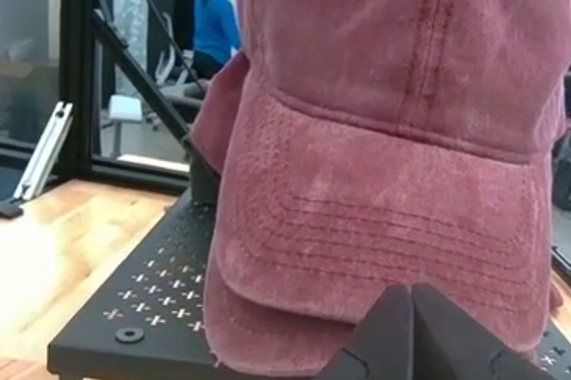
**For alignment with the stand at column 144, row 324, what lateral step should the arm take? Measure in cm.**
left 9.2

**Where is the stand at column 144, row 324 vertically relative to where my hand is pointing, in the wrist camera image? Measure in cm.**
down 4.8

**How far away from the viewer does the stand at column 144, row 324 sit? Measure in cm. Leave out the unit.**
19.0

